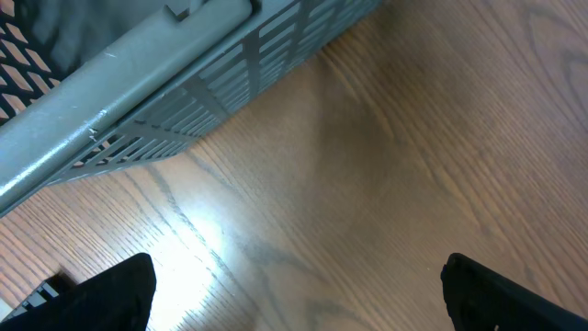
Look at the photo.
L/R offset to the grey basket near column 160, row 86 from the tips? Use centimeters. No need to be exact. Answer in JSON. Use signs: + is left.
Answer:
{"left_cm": 4}
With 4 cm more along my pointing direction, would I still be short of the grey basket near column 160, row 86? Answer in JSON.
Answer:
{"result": false}
